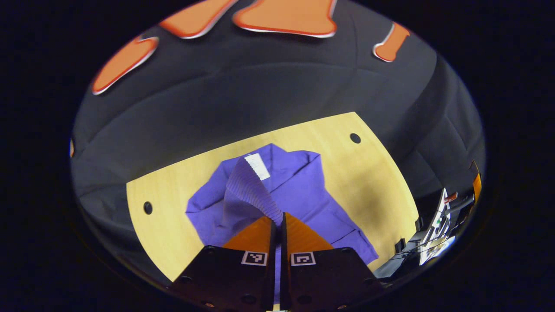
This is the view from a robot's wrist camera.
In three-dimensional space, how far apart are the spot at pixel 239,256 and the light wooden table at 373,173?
597mm
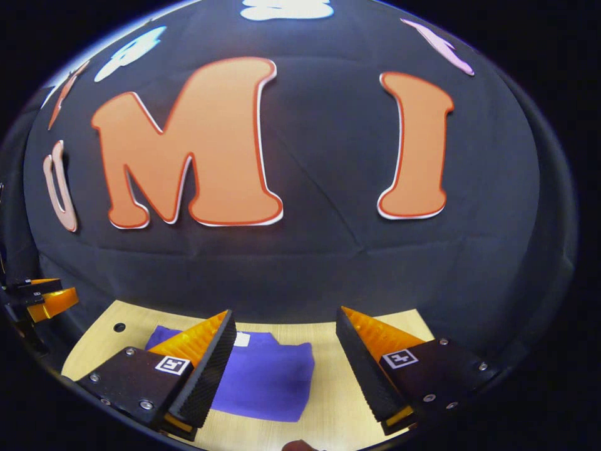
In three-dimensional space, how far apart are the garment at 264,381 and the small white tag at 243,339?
157mm
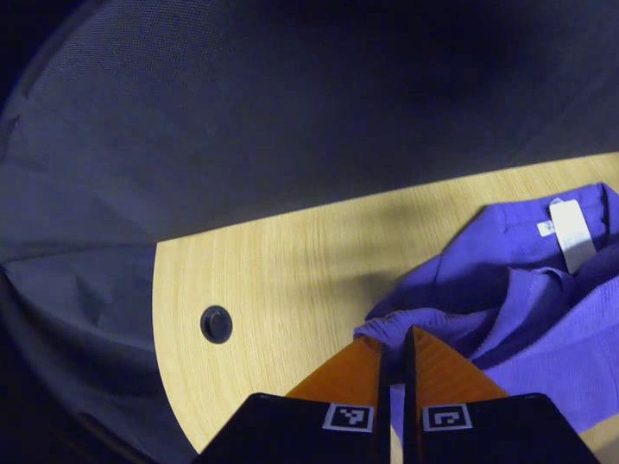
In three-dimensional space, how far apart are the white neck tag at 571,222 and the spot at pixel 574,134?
122mm
